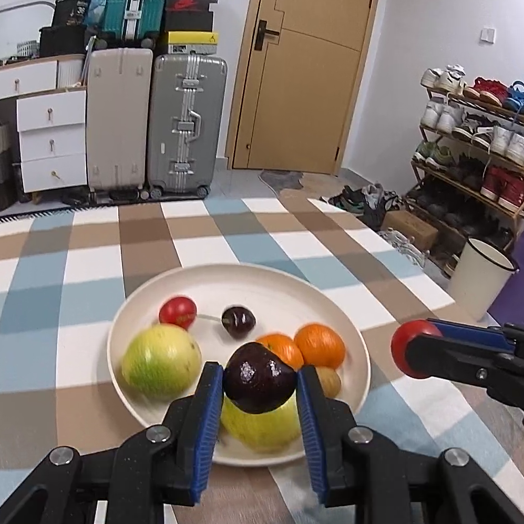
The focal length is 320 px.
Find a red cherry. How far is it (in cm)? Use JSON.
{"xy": [177, 311], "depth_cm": 26.5}
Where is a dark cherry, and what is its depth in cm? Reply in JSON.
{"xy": [238, 321], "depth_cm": 27.7}
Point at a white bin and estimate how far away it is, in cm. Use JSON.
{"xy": [481, 277], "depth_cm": 111.0}
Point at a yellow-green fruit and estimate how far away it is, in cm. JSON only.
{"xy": [263, 428], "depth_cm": 17.9}
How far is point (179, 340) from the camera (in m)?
0.211
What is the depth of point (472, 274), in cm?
114.4
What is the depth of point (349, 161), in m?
2.748
